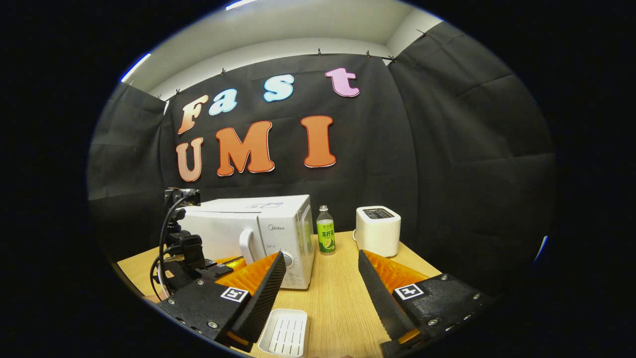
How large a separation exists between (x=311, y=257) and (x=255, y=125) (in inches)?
29.53

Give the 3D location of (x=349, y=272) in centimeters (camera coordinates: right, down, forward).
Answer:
(8.6, 29.3, 38.3)

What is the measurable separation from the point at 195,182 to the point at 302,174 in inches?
26.42

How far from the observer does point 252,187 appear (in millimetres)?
754

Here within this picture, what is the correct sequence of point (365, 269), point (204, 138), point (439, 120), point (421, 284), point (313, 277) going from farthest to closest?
point (204, 138), point (439, 120), point (313, 277), point (365, 269), point (421, 284)

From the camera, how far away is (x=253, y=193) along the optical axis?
0.755 metres

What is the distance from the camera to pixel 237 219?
289 mm

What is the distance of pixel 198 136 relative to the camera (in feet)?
2.381

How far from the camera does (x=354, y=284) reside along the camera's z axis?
32.0 centimetres

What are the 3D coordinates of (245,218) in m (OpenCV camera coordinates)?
(-0.152, 0.083, 0.290)

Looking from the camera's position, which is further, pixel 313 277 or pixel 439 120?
pixel 439 120

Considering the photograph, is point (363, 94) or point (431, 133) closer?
point (431, 133)

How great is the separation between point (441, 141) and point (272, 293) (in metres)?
0.841

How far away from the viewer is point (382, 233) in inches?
16.00

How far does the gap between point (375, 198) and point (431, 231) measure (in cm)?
37.1

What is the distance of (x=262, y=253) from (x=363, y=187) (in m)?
0.597

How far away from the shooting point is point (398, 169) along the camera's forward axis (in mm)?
749

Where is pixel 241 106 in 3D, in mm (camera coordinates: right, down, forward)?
(-451, -498, 736)

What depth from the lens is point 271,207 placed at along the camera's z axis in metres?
0.362

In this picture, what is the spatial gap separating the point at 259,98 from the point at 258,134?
26.3 centimetres

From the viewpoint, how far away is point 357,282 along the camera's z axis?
0.324 metres

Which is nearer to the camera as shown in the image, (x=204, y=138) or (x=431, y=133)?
(x=431, y=133)

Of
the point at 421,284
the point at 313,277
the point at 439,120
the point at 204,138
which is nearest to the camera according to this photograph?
the point at 421,284
